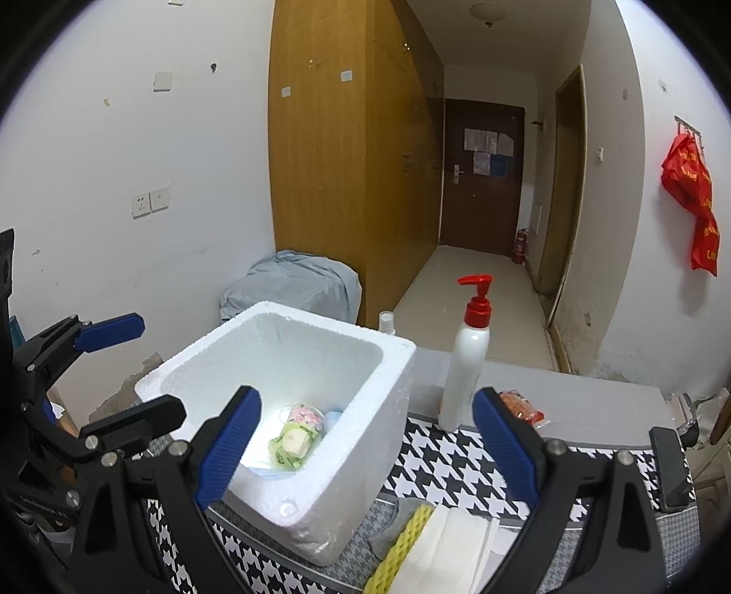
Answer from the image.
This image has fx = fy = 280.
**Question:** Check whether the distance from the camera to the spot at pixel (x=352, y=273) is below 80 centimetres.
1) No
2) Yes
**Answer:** 1) No

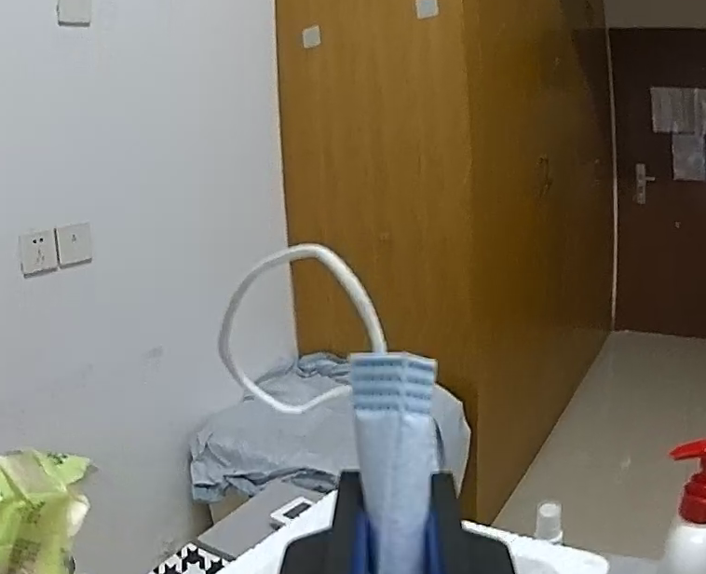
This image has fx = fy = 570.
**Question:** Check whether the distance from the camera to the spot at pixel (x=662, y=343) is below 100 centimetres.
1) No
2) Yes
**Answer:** 1) No

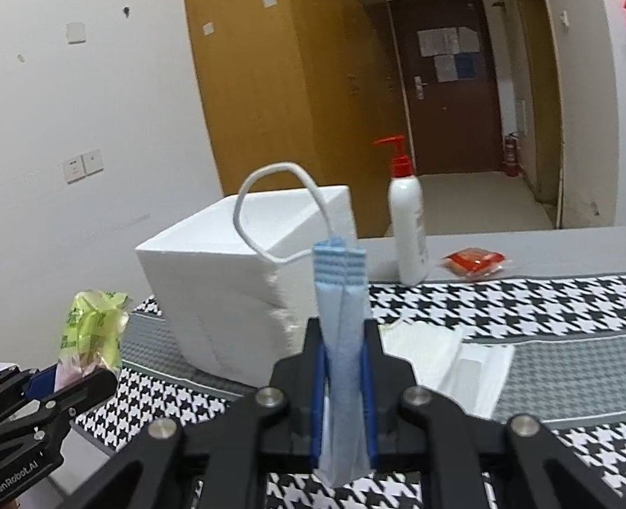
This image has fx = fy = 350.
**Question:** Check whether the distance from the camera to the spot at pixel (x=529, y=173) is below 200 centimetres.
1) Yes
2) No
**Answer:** 2) No

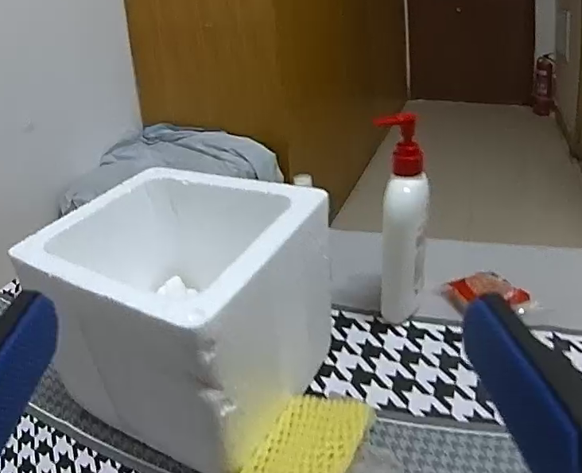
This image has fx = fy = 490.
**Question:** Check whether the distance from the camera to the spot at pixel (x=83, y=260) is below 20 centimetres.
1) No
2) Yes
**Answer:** 1) No

